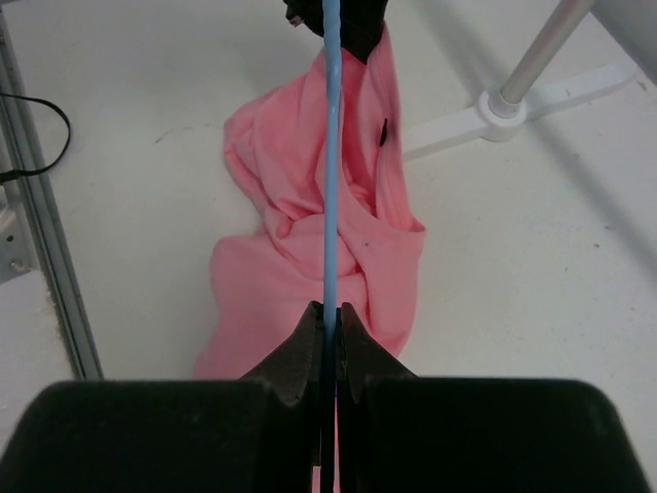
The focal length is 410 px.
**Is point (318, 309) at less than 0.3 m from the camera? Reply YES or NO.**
YES

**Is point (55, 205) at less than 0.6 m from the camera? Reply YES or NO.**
YES

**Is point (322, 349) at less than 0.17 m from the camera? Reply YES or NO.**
YES

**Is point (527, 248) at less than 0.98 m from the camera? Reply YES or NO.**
YES

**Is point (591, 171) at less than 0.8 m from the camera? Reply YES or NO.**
YES

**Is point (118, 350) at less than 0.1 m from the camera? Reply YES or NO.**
NO

